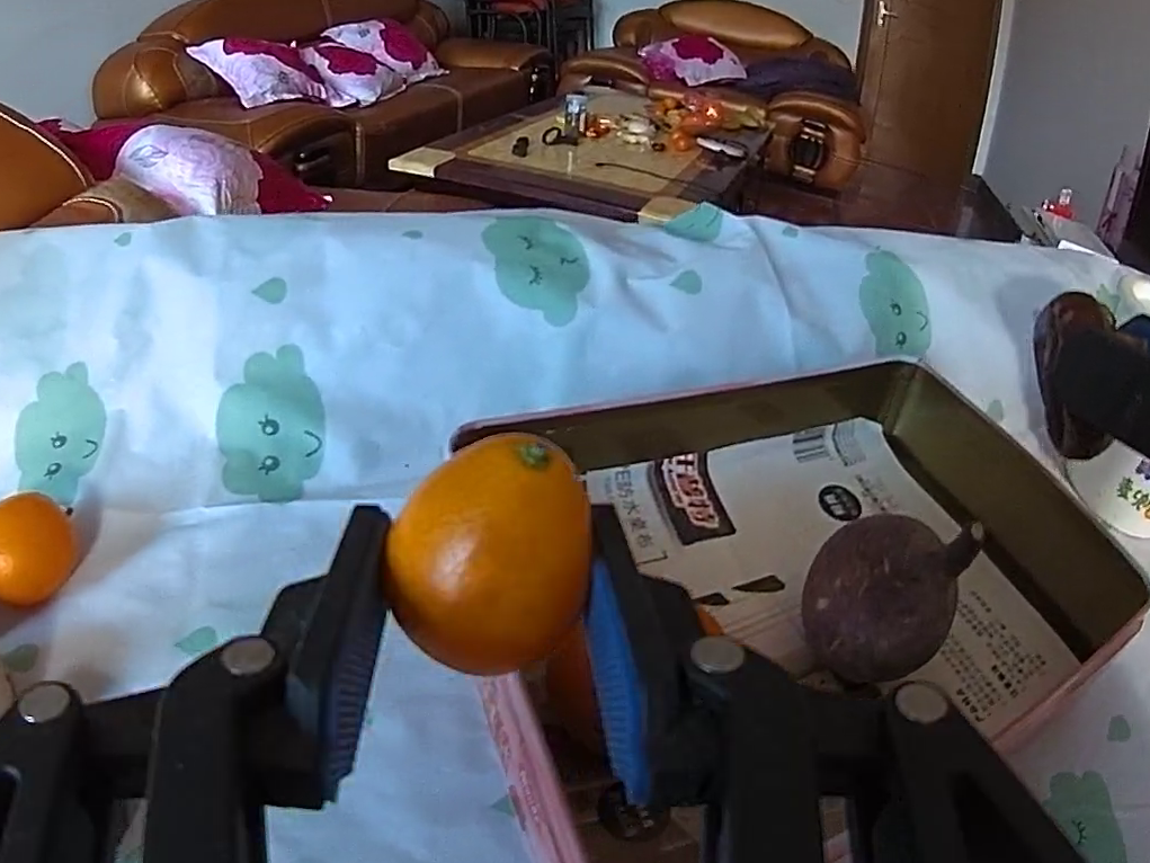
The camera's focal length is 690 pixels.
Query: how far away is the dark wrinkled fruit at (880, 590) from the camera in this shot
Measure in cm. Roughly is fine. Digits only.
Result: 15
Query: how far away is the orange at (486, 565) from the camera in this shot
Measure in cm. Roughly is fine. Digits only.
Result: 9
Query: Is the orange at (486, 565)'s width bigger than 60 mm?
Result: no
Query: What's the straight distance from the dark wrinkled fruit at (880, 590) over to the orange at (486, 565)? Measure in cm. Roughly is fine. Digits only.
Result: 12
